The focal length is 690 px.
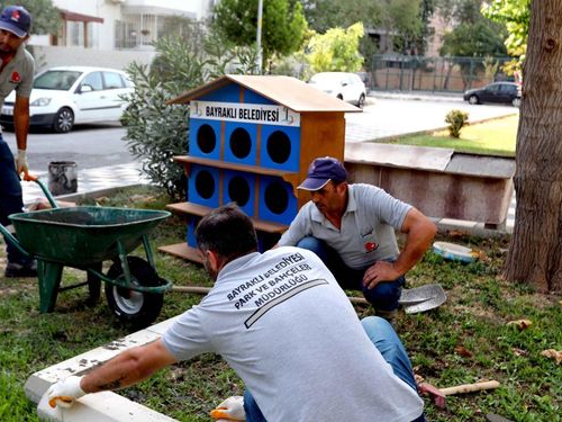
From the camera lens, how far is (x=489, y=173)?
673cm

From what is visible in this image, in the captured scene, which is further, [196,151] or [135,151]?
[135,151]

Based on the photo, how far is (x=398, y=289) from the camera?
4.00 meters

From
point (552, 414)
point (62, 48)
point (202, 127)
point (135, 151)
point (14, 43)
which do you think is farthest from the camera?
point (62, 48)

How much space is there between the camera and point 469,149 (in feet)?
46.6

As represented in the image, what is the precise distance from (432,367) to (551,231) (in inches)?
75.8

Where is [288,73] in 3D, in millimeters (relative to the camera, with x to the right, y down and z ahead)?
(263, -4966, 25161)

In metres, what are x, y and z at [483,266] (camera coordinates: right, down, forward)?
(1.70, 0.46, 5.83)

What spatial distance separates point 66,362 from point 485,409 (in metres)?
2.10

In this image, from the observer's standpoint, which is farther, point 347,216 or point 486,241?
point 486,241

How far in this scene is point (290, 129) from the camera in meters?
5.05

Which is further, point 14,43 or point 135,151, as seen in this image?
point 135,151

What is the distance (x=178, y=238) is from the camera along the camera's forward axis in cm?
649

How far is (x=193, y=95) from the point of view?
18.5 feet

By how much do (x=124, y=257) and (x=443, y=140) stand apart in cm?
1282

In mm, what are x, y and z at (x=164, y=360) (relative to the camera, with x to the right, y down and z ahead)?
(-396, 509, 2361)

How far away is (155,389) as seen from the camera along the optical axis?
3.48 metres

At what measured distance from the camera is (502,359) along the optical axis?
4027 millimetres

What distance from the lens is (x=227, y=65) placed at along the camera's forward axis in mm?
8017

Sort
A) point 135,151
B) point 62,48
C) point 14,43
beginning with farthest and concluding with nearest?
point 62,48, point 135,151, point 14,43

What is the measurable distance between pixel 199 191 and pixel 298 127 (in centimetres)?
135

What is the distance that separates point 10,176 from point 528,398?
371 cm

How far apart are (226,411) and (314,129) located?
8.62 ft
